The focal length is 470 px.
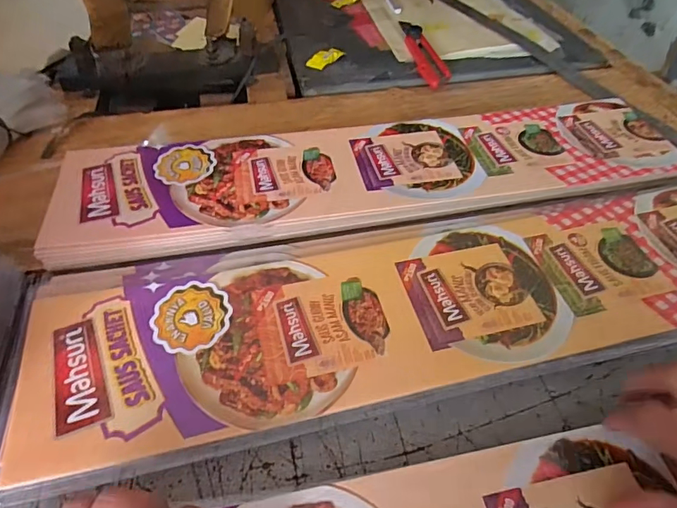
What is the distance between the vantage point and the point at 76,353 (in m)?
0.296

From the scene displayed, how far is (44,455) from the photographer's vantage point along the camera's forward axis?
258mm

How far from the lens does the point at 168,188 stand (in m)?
0.395

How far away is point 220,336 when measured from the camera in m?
0.312

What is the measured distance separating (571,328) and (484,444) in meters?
0.103

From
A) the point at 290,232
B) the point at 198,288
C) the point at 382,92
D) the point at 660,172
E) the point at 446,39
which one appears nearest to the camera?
the point at 198,288

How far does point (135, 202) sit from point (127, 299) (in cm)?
9.5

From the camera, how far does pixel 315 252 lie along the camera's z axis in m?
0.363

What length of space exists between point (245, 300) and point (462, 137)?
0.862 feet

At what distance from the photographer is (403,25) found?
63.6cm

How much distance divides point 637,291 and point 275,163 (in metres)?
0.307

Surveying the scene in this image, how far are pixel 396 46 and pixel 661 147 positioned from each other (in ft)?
1.102

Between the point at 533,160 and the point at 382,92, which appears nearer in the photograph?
the point at 533,160

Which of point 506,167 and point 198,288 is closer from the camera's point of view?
point 198,288

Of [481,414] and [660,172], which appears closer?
[481,414]

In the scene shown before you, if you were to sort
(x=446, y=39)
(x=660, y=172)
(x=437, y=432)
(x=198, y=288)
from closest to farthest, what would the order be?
1. (x=437, y=432)
2. (x=198, y=288)
3. (x=660, y=172)
4. (x=446, y=39)

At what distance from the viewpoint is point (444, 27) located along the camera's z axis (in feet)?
2.106

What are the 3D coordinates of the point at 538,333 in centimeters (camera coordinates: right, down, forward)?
(13.7, 5.5, 32.0)

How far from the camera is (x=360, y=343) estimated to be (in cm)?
31.2

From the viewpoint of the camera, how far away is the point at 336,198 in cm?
39.1

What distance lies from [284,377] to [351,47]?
1.587ft

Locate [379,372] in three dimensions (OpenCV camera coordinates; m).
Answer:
(0.027, 0.076, 0.299)

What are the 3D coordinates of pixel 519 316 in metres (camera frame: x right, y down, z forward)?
(0.128, 0.044, 0.329)
